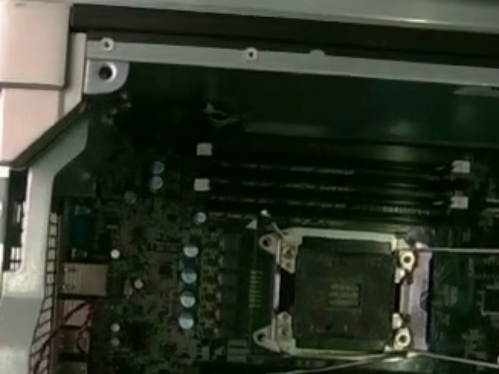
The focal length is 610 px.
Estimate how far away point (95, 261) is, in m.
0.337
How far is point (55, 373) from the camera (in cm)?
33.3
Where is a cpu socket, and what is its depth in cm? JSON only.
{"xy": [348, 289], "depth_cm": 35.6}
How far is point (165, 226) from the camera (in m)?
0.357
